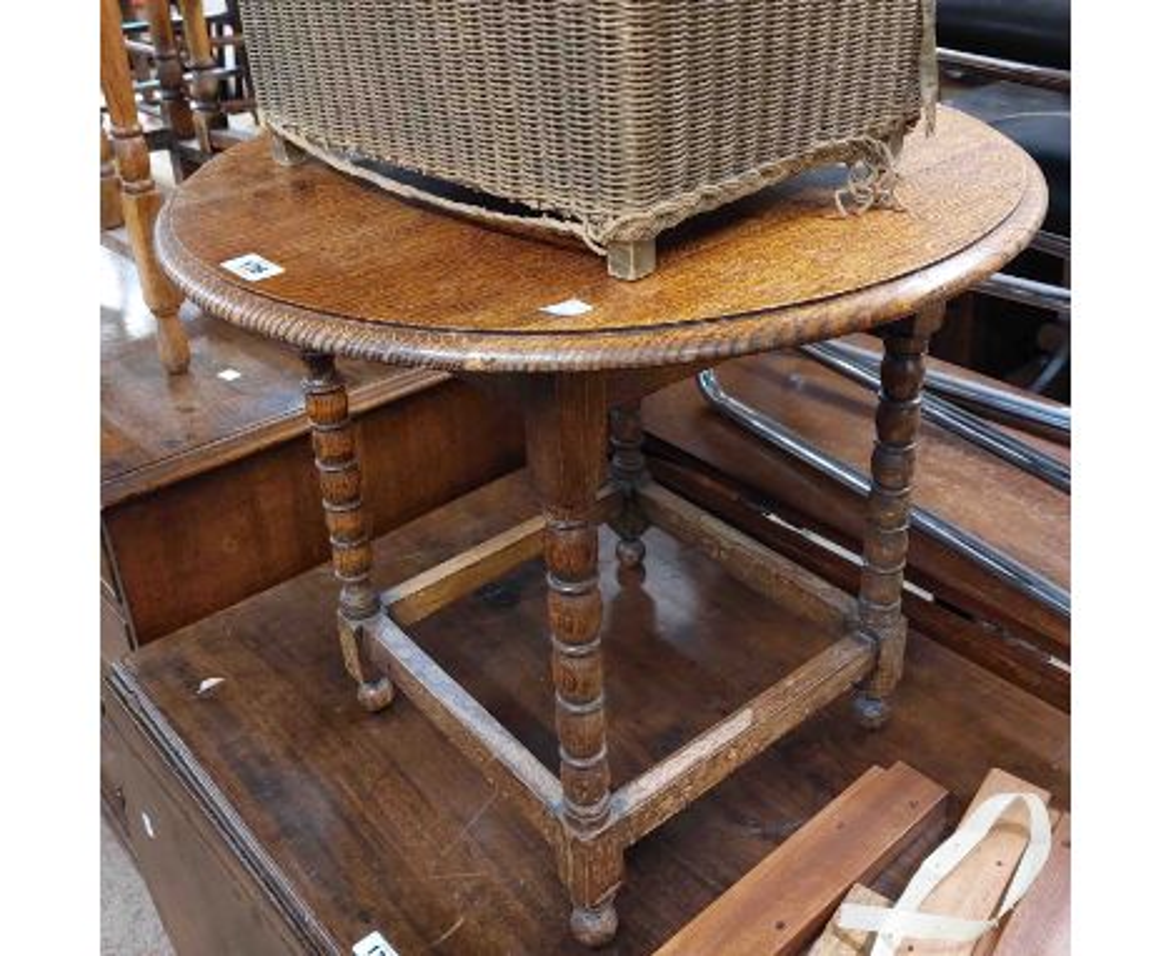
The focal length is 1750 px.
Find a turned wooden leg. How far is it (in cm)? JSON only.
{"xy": [576, 634], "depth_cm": 139.6}
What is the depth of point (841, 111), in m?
1.33
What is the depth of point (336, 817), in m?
1.67
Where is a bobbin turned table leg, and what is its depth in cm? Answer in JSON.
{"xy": [889, 511], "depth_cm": 164.5}
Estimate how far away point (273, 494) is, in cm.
200.9
